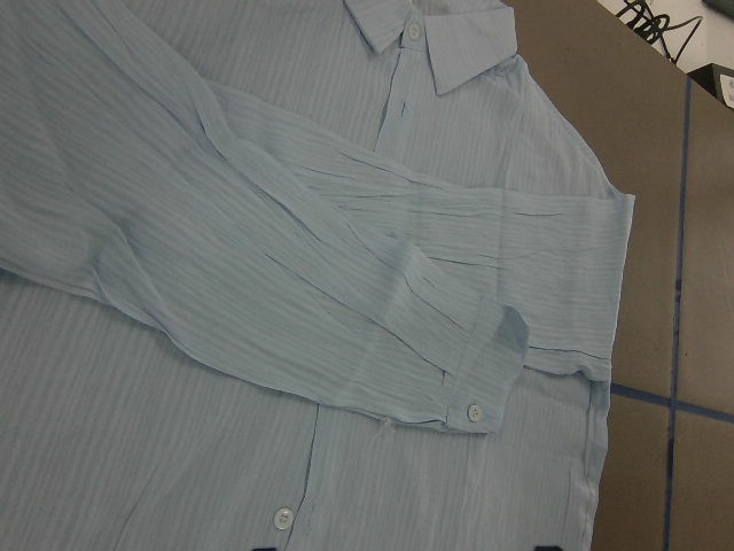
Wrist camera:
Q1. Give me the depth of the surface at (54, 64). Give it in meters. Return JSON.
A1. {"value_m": 0.291}

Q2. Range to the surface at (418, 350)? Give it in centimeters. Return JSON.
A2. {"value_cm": 39.4}

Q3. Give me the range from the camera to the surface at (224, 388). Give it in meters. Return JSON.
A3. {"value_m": 0.321}

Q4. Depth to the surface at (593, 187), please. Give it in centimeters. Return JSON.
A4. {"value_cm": 53.0}

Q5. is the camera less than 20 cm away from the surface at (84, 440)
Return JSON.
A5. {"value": false}

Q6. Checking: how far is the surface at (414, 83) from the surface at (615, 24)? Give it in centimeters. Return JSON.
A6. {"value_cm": 31.1}

